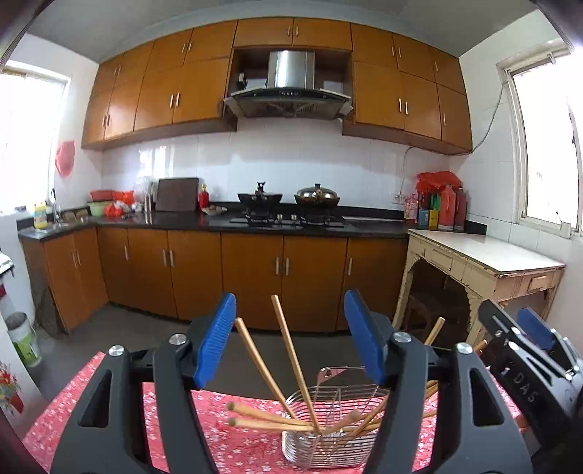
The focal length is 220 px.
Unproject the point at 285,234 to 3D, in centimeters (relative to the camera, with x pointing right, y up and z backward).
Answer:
(-3.1, 1.4, -126.5)

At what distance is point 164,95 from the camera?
1.253 m

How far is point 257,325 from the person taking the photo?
1400 mm

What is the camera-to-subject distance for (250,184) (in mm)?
1750

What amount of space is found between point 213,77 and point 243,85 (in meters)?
0.365

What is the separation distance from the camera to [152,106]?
4.160 ft

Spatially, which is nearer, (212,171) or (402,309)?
(402,309)

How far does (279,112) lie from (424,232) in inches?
51.56

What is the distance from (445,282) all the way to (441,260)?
0.616 metres

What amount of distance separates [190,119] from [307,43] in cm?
101.1

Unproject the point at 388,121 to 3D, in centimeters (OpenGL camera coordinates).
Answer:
(66.7, 78.7, -129.1)

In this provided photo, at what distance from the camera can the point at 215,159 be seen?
171.3cm

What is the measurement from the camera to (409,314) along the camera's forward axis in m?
1.137

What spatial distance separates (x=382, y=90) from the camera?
1241 mm

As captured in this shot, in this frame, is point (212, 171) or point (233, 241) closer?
point (233, 241)

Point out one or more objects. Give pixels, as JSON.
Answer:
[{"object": "red floral tablecloth", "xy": [54, 419]}]

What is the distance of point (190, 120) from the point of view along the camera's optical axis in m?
1.312
